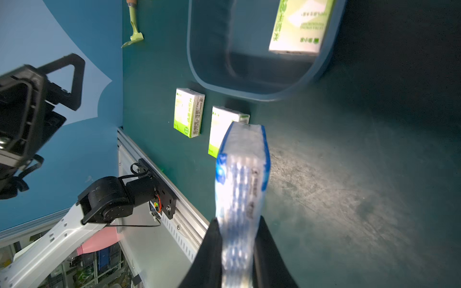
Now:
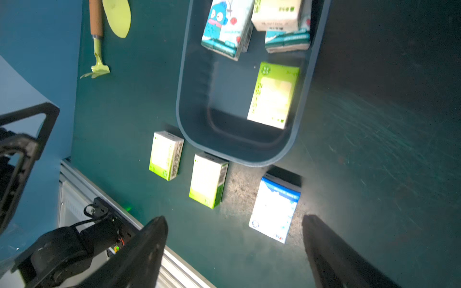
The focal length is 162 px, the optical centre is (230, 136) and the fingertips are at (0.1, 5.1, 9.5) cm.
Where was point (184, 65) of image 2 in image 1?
out of view
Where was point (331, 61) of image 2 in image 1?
out of view
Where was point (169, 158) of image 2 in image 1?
[190, 113]
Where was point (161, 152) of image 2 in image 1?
[182, 107]
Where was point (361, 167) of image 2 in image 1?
out of view
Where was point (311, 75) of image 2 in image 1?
out of view
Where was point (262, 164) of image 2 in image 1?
[283, 94]
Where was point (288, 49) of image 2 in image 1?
out of view
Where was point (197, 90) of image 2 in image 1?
[214, 29]
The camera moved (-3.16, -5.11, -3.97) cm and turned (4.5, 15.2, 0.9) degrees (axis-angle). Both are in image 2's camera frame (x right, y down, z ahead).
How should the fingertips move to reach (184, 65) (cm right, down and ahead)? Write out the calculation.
Match in image 1: out of view, so can't triangulate
Depth ~ 22.1 cm
Right of the camera ~ -6.3 cm
Down from the camera ~ -9.0 cm
From the fingertips = (right, down, depth) - fingertips = (-6.3, -9.0, 22.1) - (0.1, 5.1, 9.5) = (-6.4, -14.1, 12.6) cm
Is that point where the fingertips would close? no
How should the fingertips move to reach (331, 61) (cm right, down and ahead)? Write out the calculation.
Match in image 1: out of view, so can't triangulate
Depth ~ 20.6 cm
Right of the camera ~ 12.9 cm
Down from the camera ~ -9.0 cm
From the fingertips = (right, down, depth) - fingertips = (12.9, -9.0, 20.6) - (0.1, 5.1, 9.5) = (12.8, -14.1, 11.1) cm
Is that point where the fingertips would close? no
